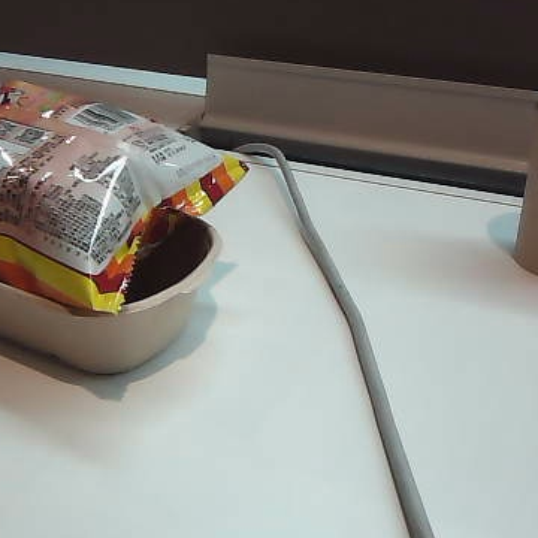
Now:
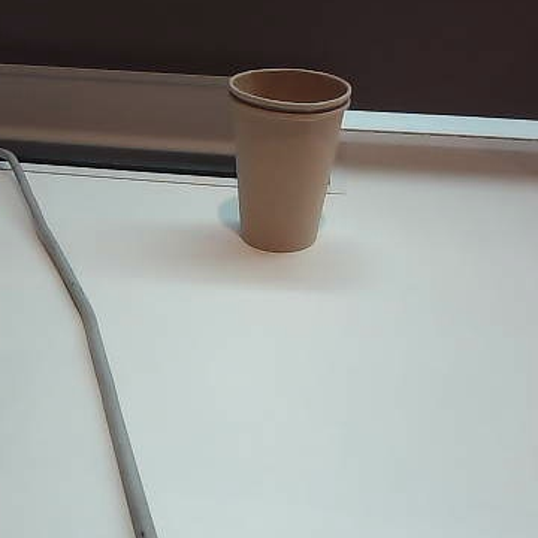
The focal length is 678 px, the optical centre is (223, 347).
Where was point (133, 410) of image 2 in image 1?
[406, 426]
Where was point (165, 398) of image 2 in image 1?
[439, 420]
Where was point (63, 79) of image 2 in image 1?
[334, 81]
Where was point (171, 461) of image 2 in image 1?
[449, 488]
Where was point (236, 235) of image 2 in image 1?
[510, 257]
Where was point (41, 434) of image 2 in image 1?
[313, 433]
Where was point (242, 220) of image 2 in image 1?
[520, 242]
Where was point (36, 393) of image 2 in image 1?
[307, 391]
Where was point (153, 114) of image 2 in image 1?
[419, 121]
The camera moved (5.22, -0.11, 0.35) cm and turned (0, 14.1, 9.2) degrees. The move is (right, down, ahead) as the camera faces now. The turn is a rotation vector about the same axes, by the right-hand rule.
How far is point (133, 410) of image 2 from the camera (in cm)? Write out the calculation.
Match in image 1: (406, 426)
Lens distortion: small
With the camera's turn undone = (406, 426) rotated by (0, -14.1, -9.2) degrees = (245, 407)
Disparity in x = 245 − 133 = 112 px
Pixels from centre = 245 − 223 = 22 px
Depth = (focal length × move right − pixels from centre × move ahead) ÷ disparity = (678 × 5.22 − 22 × 0.35) ÷ 112 = (3539.16 − 7.7) ÷ 112 = 3531.46 ÷ 112 = 31.5 cm
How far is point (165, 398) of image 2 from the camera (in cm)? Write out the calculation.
Match in image 1: (439, 420)
Lens distortion: small
With the camera's turn undone = (439, 420) rotated by (0, -14.1, -9.2) degrees = (274, 396)
Disparity in x = 274 − 165 = 109 px
Pixels from centre = 274 − 223 = 51 px
Depth = (focal length × move right − pixels from centre × move ahead) ÷ disparity = (678 × 5.22 − 51 × 0.35) ÷ 109 = (3539.16 − 17.85) ÷ 109 = 3521.31 ÷ 109 = 32.3 cm
